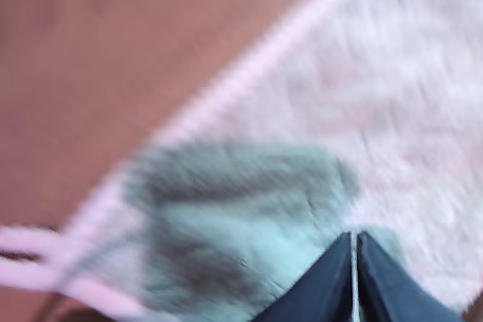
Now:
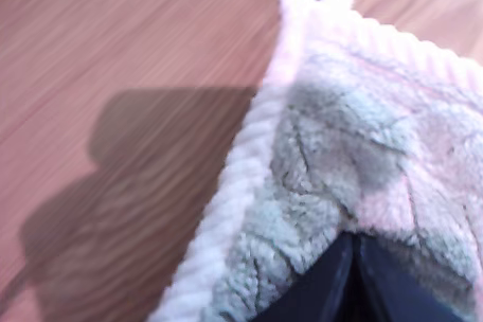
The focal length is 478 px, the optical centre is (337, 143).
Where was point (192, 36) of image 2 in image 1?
out of view
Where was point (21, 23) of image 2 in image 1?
out of view
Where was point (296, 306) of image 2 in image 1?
on the gripper
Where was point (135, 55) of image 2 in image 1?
out of view
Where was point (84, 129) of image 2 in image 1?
out of view
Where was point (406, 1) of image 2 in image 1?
out of view
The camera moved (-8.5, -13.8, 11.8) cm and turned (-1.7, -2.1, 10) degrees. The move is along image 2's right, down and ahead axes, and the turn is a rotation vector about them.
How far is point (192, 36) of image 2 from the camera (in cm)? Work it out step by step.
Match in image 1: out of view, so can't triangulate
Depth by eye: about 15.8 cm
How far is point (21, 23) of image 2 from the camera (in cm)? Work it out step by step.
Match in image 1: out of view, so can't triangulate
Depth by eye: about 16.1 cm
